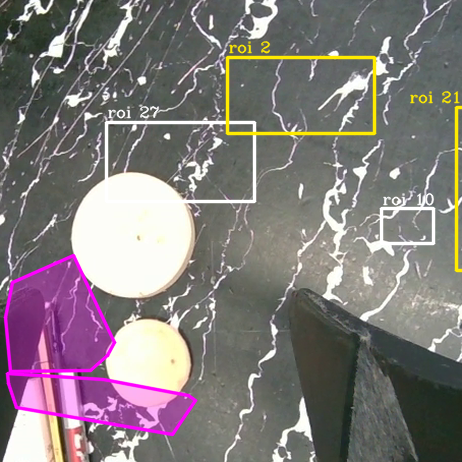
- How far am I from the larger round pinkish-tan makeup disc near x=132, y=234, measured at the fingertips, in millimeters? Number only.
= 162
